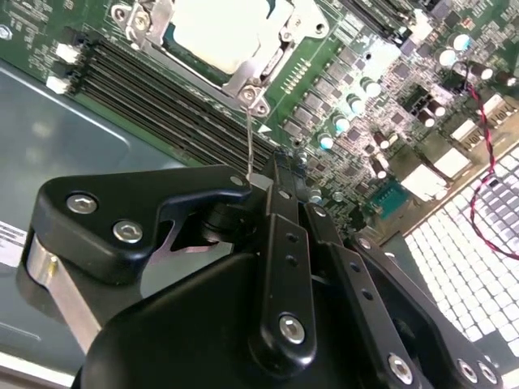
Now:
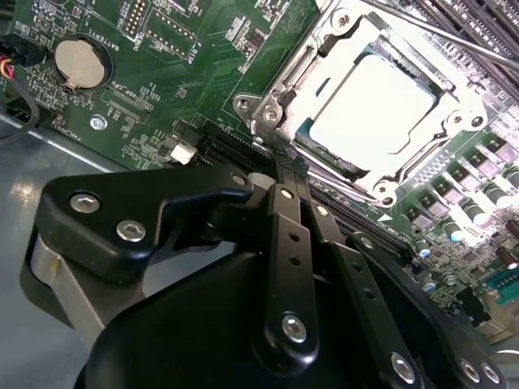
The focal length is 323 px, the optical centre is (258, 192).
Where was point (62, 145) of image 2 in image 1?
out of view
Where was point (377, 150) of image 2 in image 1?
[234, 53]
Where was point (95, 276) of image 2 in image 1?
on the gripper
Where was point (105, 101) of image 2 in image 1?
[7, 12]
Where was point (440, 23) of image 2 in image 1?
out of view
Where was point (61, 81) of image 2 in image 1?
out of view
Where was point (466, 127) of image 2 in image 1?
[310, 33]
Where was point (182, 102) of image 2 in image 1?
[71, 13]
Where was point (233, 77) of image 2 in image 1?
out of view
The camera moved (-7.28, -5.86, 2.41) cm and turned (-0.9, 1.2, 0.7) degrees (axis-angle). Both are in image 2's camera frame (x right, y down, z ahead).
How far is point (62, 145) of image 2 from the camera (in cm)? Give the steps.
Same point in image 1: out of view, so can't triangulate
Estimated depth: about 15.3 cm
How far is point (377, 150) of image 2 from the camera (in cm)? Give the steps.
Same point in image 1: (234, 53)
Lens distortion: small
Without the rotation = (234, 53) rotated by (0.9, -1.2, -0.7) degrees = (225, 47)
Disparity in x = 225 - 377 = -152 px
Pixels from centre = 225 - 258 = -33 px
Depth = (focal length * move right - pixels from centre * move ahead) / disparity = (323 * (-7.28) - (-33) * 2.41) / (-152) = (-2351.44 - (-79.53)) / (-152) = -2271.91 / (-152) = 14.9 cm
